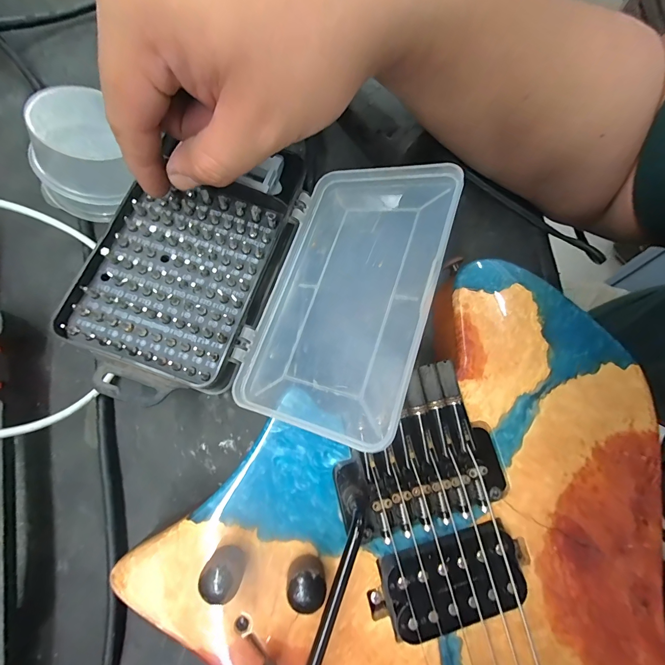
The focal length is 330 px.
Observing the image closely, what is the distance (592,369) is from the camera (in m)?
0.20

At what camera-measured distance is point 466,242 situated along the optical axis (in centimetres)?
25.1

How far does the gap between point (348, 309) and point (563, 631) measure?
19.6 centimetres

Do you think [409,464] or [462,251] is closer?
[409,464]

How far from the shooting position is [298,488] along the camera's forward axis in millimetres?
170

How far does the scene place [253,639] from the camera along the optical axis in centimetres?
15.5

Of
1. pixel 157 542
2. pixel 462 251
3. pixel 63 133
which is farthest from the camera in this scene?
pixel 462 251

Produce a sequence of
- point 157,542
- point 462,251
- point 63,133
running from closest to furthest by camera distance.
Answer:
1. point 157,542
2. point 63,133
3. point 462,251

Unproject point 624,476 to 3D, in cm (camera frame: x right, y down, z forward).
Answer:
(16.3, 8.1, 18.5)

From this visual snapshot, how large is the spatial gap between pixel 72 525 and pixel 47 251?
0.18 meters

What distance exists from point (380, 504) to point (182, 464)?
125mm

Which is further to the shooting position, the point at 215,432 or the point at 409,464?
the point at 215,432

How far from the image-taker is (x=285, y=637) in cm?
15.6

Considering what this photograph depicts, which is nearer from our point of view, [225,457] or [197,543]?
[197,543]

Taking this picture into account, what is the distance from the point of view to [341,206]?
216mm

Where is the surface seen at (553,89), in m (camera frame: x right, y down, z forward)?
(0.116, -0.127, 0.173)

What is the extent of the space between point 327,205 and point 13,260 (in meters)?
0.22

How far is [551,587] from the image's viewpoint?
170mm

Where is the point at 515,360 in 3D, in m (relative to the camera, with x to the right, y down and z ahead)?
(0.107, 0.016, 0.194)

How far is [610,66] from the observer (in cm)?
18.5

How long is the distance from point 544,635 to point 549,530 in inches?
1.88

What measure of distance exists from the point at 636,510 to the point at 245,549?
8.30 inches

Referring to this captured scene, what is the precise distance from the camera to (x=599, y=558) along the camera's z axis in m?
0.17
